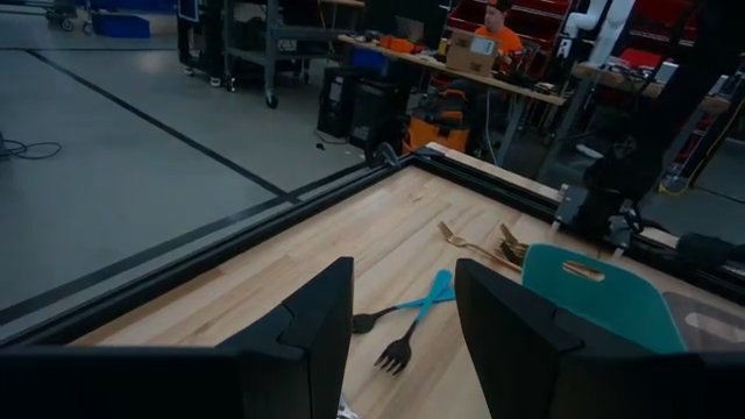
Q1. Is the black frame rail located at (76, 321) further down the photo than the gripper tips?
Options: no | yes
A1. yes

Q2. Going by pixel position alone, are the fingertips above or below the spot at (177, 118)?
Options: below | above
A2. below

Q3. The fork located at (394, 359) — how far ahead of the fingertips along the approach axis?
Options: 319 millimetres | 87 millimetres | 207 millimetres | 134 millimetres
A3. 207 millimetres

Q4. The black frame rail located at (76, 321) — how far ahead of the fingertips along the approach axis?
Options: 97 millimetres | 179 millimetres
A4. 179 millimetres

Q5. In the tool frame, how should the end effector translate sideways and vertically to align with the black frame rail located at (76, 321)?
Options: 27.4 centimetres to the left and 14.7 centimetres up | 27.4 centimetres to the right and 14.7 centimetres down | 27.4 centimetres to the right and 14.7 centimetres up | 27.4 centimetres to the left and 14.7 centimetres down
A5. 27.4 centimetres to the left and 14.7 centimetres down

